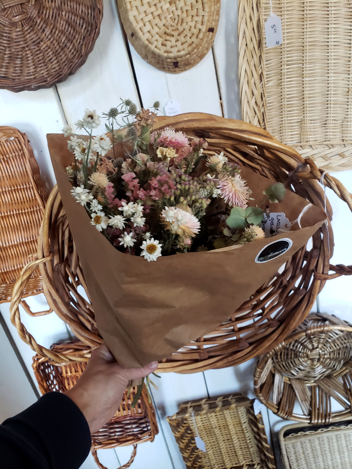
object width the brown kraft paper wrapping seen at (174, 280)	0.330m.
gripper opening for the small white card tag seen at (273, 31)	0.032m.
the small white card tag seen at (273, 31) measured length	0.067m.
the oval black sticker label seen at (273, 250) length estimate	0.056m.
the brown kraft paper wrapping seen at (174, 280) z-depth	0.445m.
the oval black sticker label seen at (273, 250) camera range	0.463m.
